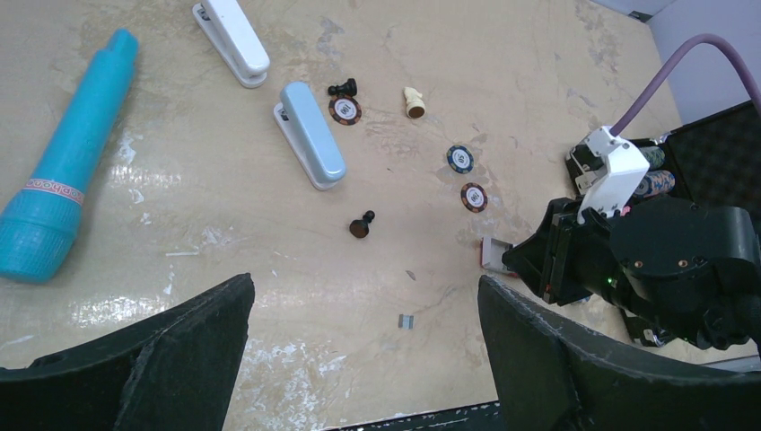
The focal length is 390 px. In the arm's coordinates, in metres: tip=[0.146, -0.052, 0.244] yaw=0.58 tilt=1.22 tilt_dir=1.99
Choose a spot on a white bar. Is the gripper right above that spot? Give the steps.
White bar: pixel (232, 40)
Spot straight below the gripper: (273, 326)
Offset right in the picture ≈ -0.073 m
Offset up in the picture ≈ 0.262 m
Picture right, in the arm's axes = (cos(yaw), sin(yaw)) = (cos(0.58), sin(0.58)) = (0.836, 0.548)
Picture up, in the arm's axes = (-sin(yaw), cos(yaw)) = (-0.548, 0.836)
Move = offset right * picture right + offset up * picture up = -0.073 * (0.836, 0.548) + 0.262 * (-0.548, 0.836) = (-0.205, 0.179) m
Target = tip + move = (0.146, -0.052) + (-0.205, 0.179) = (-0.059, 0.127) m
Distance to move = sqrt((-0.205)^2 + 0.179^2) = 0.272 m
Lined up (within 0.02 m)? 0.272 >= 0.02, so no
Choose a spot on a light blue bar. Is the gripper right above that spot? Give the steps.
Light blue bar: pixel (310, 134)
Spot straight below the gripper: (273, 326)
Offset right in the picture ≈ 0.011 m
Offset up in the picture ≈ 0.177 m
Picture right, in the arm's axes = (cos(yaw), sin(yaw)) = (cos(0.58), sin(0.58)) = (0.836, 0.548)
Picture up, in the arm's axes = (-sin(yaw), cos(yaw)) = (-0.548, 0.836)
Move = offset right * picture right + offset up * picture up = 0.011 * (0.836, 0.548) + 0.177 * (-0.548, 0.836) = (-0.088, 0.154) m
Target = tip + move = (0.146, -0.052) + (-0.088, 0.154) = (0.058, 0.102) m
Distance to move = sqrt((-0.088)^2 + 0.154^2) = 0.177 m
Lined up (within 0.02 m)? 0.177 >= 0.02, so no
